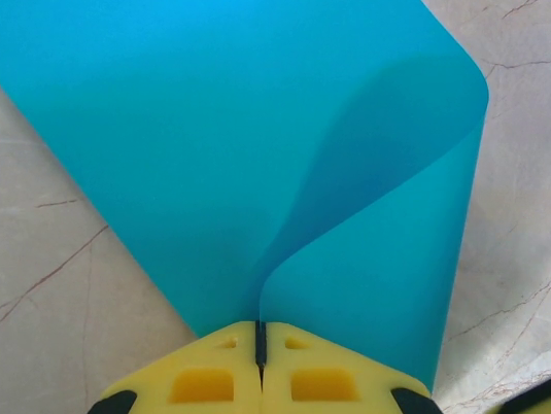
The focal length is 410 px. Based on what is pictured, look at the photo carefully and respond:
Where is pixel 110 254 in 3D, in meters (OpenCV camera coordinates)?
(-0.033, 0.009, 0.079)

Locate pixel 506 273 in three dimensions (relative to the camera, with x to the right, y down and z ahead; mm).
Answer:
(79, 23, 142)

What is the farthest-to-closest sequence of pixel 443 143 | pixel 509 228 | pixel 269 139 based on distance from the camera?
pixel 509 228 → pixel 443 143 → pixel 269 139

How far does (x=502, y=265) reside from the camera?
0.140 meters

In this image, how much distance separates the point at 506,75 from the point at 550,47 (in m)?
0.026

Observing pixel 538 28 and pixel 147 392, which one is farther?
pixel 538 28

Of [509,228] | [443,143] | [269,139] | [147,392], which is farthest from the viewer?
[509,228]

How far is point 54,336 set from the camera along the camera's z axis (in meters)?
0.076

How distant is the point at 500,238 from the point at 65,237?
0.131m

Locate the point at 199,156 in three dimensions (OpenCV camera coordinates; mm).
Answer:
(-16, -11, 84)

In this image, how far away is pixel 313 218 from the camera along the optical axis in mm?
100

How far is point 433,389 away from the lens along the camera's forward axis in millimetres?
130

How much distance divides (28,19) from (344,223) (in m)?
0.081

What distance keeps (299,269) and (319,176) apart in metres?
0.023

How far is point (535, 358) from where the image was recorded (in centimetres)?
15.6

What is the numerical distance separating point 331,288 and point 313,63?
5.6 centimetres

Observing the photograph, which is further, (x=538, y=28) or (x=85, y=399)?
(x=538, y=28)

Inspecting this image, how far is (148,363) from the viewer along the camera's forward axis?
0.085m

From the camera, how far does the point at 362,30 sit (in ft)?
0.333

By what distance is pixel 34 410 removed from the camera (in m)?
0.076

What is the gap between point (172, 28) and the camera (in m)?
0.079

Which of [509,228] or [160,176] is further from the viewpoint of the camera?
[509,228]
